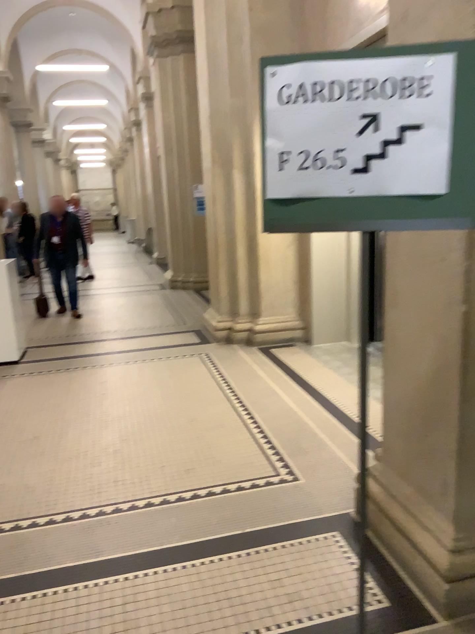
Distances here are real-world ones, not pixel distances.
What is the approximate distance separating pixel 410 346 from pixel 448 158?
3.51ft

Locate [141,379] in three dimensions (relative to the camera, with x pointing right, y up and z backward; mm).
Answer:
(-846, -553, -4594)

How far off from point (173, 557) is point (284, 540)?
50 cm

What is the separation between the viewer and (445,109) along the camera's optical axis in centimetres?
116

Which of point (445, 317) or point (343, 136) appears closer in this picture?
point (343, 136)

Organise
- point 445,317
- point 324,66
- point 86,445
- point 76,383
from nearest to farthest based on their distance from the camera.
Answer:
point 324,66, point 445,317, point 86,445, point 76,383

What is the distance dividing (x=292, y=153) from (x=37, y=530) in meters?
2.18

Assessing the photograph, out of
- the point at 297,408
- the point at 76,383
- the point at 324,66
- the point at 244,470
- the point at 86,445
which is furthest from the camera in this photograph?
the point at 76,383

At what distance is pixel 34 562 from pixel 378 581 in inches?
57.1

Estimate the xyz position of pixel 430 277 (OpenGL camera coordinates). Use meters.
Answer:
(0.70, 0.14, -1.93)

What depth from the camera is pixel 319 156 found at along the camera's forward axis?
48.6 inches

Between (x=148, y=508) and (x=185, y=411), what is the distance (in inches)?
49.5

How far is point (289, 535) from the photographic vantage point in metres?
2.39

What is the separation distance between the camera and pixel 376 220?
1240mm

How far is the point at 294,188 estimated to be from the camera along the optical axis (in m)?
1.26

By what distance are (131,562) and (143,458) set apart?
0.95 meters

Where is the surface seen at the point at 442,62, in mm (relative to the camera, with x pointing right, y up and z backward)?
(441, 546, -1142)

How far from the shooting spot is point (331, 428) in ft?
11.4

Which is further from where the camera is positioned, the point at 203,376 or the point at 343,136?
the point at 203,376

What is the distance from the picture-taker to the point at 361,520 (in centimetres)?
249

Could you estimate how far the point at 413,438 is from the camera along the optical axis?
7.11 ft

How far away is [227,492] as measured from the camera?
277cm

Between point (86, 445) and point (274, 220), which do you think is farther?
point (86, 445)
